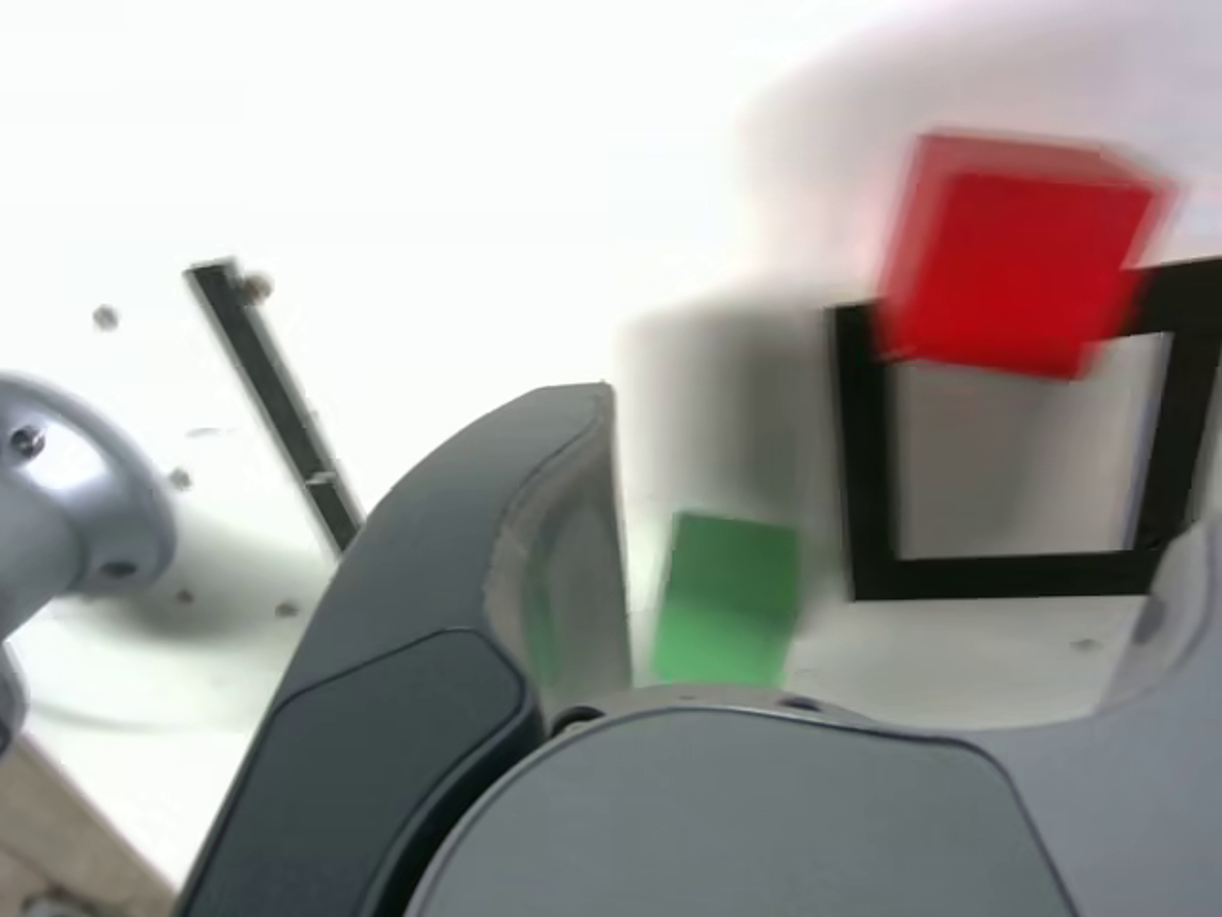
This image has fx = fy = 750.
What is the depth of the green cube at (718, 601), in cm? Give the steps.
Real size ~ 3.8 cm
Edges: (661, 594), (797, 612)
Size in the image = sqrt((797 - 661)**2 + (612 - 594)**2) = 137 px
Depth = focal length * real size / size in the image = 750 * 3.8 / 137 = 20.8 cm
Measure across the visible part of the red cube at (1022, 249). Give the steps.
Real size ~ 5.0 cm
Edges: (1007, 372), (1036, 142)
Size in the image = sqrt((1036 - 1007)**2 + (372 - 142)**2) = 232 px
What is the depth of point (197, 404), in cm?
26.2
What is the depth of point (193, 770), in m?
0.419
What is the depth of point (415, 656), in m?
0.072
